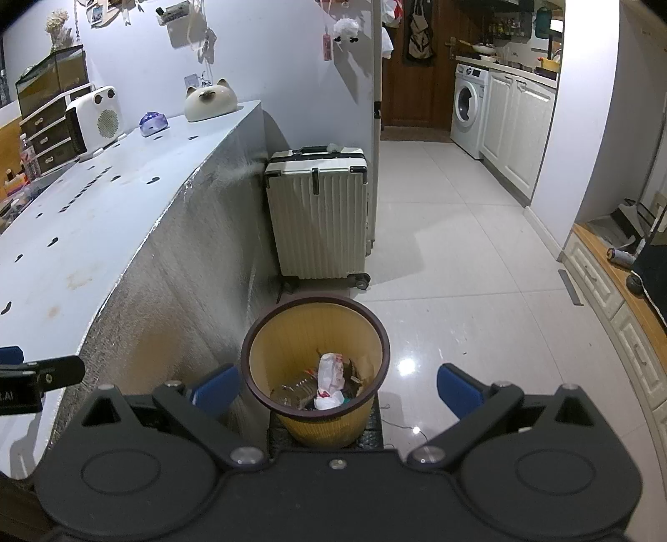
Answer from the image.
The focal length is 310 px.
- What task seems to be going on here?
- Handling trash in a bin
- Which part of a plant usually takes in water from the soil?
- The roots
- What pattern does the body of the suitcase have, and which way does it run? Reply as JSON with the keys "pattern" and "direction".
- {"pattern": "ridges", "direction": "vertical"}
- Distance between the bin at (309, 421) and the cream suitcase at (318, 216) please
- About 0.76 m.
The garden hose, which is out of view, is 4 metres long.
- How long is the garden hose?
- The garden hose is 4 metres long.
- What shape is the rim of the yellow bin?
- The rim of the bin is round.
